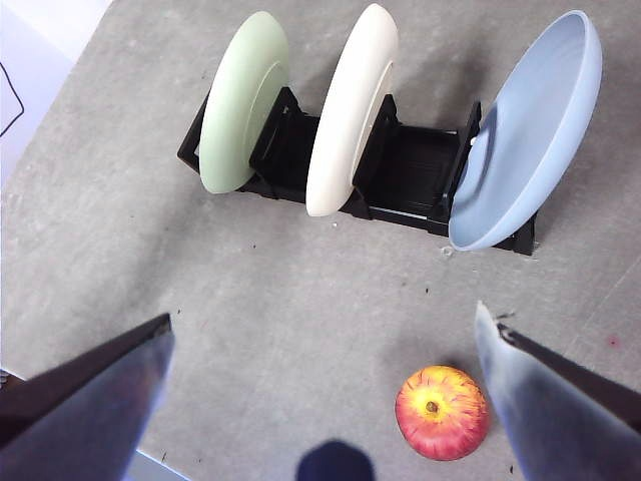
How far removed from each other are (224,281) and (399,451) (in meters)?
0.269

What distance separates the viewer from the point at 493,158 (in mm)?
449

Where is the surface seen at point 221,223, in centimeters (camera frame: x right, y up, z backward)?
(-13.6, 1.9, -57.4)

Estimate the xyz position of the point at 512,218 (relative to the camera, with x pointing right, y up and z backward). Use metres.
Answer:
(0.122, 0.013, -0.301)

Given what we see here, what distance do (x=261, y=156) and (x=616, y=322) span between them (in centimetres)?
37.8

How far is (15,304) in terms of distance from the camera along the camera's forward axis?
2.174 feet

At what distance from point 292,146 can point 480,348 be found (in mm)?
464

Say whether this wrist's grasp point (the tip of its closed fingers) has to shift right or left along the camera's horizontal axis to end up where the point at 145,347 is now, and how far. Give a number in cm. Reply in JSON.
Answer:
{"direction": "left", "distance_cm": 4.4}

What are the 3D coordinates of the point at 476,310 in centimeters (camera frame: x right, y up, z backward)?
(13.7, -6.6, -42.1)

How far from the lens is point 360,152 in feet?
1.370

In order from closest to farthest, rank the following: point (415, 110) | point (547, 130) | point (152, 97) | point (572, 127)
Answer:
point (572, 127) < point (547, 130) < point (415, 110) < point (152, 97)

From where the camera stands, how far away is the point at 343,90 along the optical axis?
1.080 feet

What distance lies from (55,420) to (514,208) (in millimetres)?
277

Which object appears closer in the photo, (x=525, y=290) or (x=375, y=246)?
(x=525, y=290)

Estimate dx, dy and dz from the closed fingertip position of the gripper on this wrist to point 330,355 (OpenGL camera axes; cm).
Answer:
(0.2, -9.2, -32.4)

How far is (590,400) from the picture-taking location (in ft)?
0.284

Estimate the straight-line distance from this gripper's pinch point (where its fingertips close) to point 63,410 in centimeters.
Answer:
7.1

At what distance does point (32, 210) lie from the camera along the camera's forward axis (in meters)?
0.731

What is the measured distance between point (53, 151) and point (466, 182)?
688 mm

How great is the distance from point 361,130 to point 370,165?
0.336 feet

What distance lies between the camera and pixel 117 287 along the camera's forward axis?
60.0 centimetres

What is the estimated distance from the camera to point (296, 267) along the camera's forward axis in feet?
1.671

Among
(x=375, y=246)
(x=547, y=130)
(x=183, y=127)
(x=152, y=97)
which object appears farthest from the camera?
(x=152, y=97)

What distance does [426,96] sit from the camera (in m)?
0.532

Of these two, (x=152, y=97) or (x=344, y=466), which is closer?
(x=344, y=466)

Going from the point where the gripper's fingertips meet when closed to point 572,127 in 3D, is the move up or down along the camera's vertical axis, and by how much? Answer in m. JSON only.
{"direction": "up", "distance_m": 0.092}
